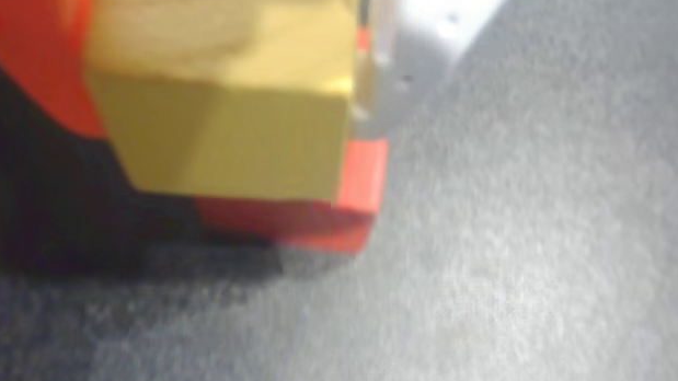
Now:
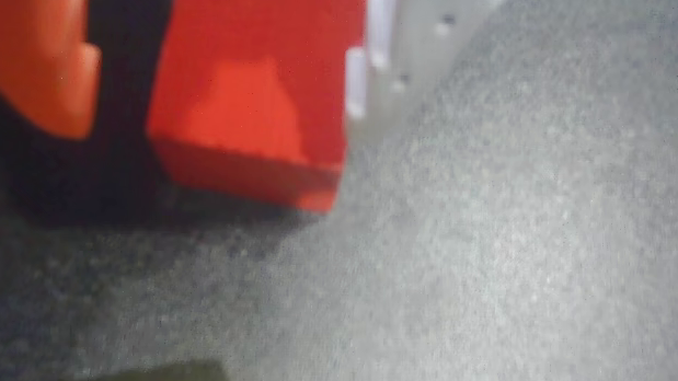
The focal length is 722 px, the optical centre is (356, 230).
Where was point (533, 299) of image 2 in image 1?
[560, 333]
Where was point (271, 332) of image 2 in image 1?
[304, 372]
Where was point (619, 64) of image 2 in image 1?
[631, 103]
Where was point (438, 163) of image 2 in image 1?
[462, 203]
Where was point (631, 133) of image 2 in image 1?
[646, 168]
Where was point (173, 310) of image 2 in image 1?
[207, 353]
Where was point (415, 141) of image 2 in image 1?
[439, 182]
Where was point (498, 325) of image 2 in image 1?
[527, 360]
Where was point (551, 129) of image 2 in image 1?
[568, 168]
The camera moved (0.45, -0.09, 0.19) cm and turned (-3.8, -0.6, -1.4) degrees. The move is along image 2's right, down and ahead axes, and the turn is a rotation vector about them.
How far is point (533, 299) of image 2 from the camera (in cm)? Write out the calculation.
Same point in image 1: (560, 333)
Lens distortion: small
Without the rotation = (560, 333) rotated by (3.8, 0.6, 1.4) degrees = (565, 290)
Shift in x = 565 − 533 = 32 px
Pixels from centre = 565 − 356 = 209 px
Depth = (focal length × move right − pixels from centre × move ahead) ÷ shift = (722 × 0.45 − 209 × 0.19) ÷ 32 = (324.9 − 39.71) ÷ 32 = 285.19 ÷ 32 = 8.9 cm
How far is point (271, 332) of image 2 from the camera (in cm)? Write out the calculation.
Same point in image 1: (304, 372)
Lens distortion: small
Without the rotation = (304, 372) rotated by (3.8, 0.6, 1.4) degrees = (309, 322)
Shift in x = 309 − 271 = 38 px
Pixels from centre = 309 − 356 = -47 px
Depth = (focal length × move right − pixels from centre × move ahead) ÷ shift = (722 × 0.45 − (-47) × 0.19) ÷ 38 = (324.9 − (-8.93)) ÷ 38 = 333.83 ÷ 38 = 8.8 cm
